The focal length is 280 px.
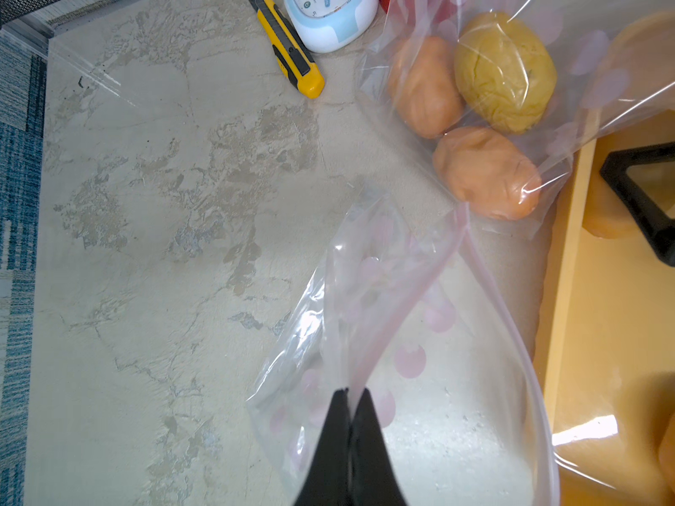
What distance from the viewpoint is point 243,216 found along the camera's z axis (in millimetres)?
334

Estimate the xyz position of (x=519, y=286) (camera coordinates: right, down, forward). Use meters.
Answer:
(0.165, 0.028, 0.249)

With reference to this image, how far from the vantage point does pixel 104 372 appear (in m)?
0.36

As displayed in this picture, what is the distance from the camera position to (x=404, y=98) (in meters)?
0.25

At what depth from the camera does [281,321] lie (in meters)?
0.31

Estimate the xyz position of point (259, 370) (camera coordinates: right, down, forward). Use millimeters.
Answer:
(-82, 117, 309)

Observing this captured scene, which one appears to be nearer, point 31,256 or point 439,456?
point 439,456

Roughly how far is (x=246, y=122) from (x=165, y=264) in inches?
7.47

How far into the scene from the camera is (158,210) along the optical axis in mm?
367

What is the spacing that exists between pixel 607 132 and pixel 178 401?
0.45 meters

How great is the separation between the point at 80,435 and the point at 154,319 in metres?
0.16

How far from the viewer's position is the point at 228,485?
0.998ft

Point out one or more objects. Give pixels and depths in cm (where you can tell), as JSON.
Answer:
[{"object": "clear zipper bag", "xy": [398, 306]}, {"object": "table", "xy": [178, 218], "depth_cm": 35.7}]

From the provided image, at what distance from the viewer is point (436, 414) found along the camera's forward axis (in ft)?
0.85

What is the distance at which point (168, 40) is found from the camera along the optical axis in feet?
1.30

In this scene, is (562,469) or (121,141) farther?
(121,141)

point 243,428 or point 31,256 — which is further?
point 31,256

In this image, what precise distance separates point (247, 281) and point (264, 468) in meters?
0.18
